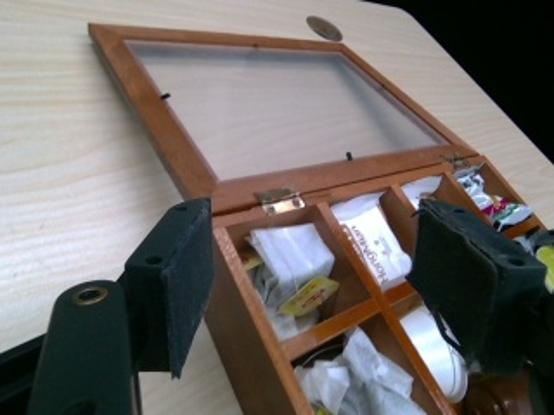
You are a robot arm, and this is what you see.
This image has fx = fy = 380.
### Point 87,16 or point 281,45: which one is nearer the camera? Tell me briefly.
Point 87,16.

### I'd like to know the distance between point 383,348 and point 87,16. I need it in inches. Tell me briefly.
Roughly 12.3 inches.

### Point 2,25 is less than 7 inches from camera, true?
no

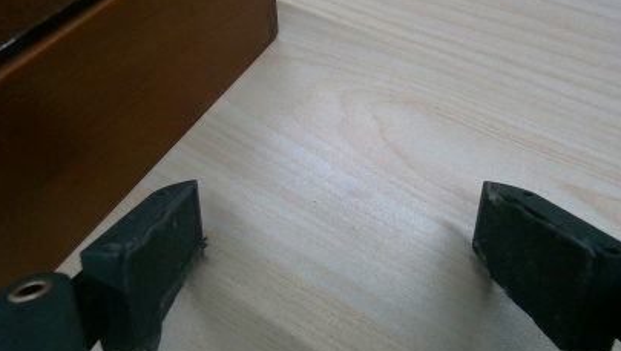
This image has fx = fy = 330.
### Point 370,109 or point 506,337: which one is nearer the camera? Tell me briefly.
Point 506,337.

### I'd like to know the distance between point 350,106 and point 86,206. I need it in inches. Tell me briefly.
Roughly 3.7 inches.

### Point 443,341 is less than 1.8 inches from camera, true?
no

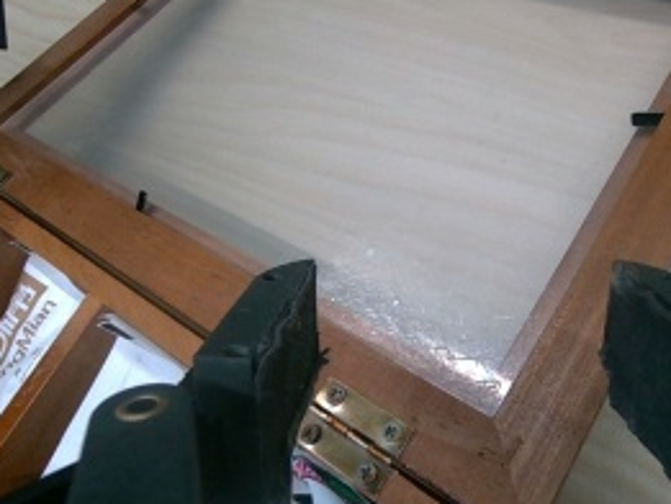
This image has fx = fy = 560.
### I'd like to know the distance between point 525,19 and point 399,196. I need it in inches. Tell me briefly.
Roughly 3.3 inches.

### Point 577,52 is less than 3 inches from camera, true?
no

